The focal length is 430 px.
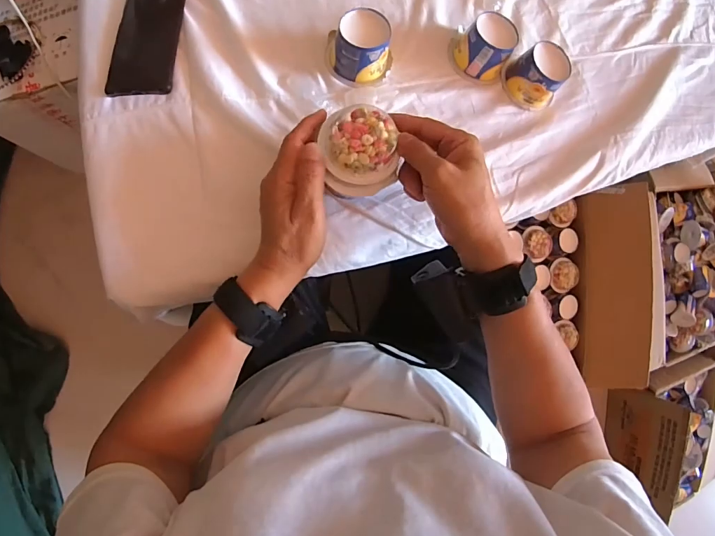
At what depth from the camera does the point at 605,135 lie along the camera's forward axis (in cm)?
44.2

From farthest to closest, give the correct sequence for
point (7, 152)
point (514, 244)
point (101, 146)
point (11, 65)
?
point (7, 152) > point (11, 65) > point (101, 146) > point (514, 244)

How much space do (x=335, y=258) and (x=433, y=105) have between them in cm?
18.6

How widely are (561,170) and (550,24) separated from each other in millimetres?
202

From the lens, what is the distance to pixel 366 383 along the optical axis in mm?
395

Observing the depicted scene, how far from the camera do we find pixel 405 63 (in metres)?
0.41

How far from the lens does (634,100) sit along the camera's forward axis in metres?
0.46

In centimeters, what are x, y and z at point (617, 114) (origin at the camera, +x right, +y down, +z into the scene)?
(33.4, -18.1, 44.7)

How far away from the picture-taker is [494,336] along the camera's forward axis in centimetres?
34.7

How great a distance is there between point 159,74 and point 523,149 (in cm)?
38.7

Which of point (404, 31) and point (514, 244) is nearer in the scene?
point (514, 244)

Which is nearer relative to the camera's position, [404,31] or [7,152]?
[404,31]

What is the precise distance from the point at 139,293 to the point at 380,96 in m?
0.30

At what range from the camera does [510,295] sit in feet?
1.04

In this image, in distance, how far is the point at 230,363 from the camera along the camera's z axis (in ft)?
1.08

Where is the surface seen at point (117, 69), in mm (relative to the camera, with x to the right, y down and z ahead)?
(-250, -203, 364)

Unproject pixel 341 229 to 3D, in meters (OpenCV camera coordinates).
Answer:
(-0.014, -0.035, 0.393)

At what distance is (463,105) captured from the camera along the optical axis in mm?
420

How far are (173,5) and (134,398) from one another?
39.9 centimetres

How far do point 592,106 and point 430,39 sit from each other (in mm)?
217

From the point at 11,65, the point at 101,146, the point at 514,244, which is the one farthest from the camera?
the point at 11,65

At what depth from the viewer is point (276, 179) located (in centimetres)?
32.2
